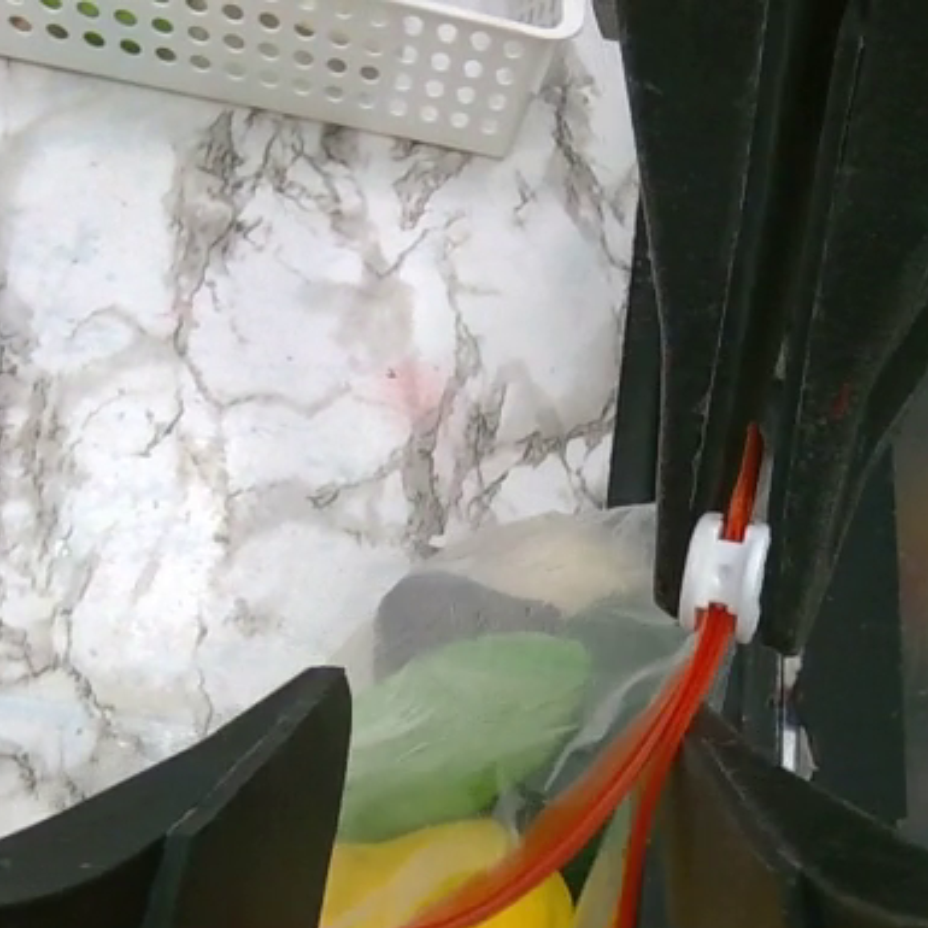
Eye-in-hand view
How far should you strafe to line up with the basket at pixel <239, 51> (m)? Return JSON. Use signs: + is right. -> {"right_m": -0.123}
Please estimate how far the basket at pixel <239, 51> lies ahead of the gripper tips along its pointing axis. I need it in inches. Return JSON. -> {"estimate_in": 14.5}
